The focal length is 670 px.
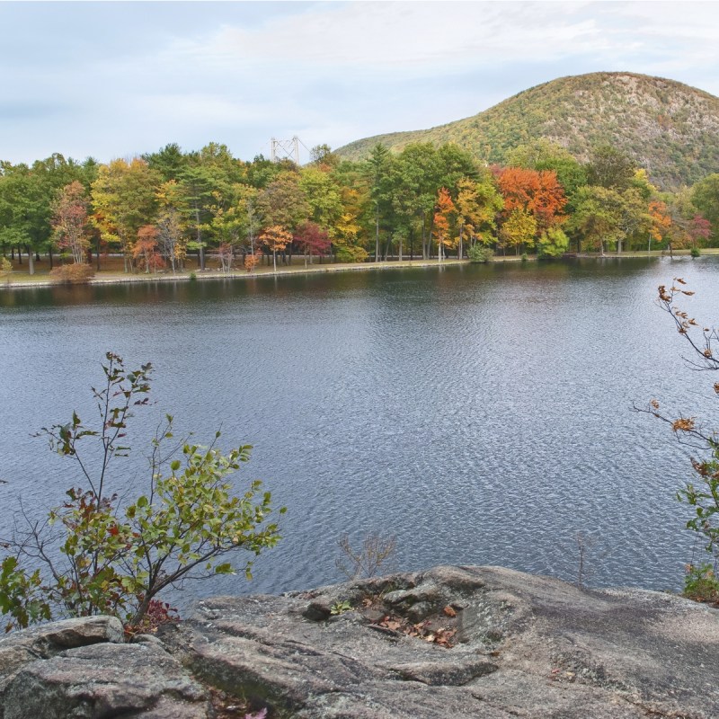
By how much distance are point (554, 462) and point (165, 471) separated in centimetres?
971

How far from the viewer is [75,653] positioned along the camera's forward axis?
187 inches

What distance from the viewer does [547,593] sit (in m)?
6.97

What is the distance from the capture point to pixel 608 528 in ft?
45.1

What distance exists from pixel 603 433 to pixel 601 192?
6516 cm

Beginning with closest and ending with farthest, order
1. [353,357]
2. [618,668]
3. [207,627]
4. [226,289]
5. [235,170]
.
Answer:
[618,668]
[207,627]
[353,357]
[226,289]
[235,170]

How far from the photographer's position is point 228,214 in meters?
65.9

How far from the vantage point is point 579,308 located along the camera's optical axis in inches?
1622

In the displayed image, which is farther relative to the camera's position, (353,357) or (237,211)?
(237,211)

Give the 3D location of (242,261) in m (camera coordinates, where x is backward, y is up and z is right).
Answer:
(-71.81, 10.49, -12.61)

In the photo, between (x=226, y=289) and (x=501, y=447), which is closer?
(x=501, y=447)

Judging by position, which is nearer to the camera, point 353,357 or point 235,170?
point 353,357

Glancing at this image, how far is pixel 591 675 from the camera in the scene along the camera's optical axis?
501 centimetres

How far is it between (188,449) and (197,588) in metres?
6.67

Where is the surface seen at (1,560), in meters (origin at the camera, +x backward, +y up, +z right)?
(-13.12, -3.95, -7.03)

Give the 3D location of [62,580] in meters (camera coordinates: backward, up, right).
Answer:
(-5.98, -1.97, -2.66)

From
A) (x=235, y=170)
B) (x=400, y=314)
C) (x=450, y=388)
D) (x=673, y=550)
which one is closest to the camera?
(x=673, y=550)

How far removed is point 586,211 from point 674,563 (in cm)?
7088

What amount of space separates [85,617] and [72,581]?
2.10 m

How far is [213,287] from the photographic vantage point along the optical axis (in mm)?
59219

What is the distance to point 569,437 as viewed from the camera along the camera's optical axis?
19.0 metres

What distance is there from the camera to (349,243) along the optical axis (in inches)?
2945

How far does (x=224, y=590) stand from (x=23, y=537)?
5007mm
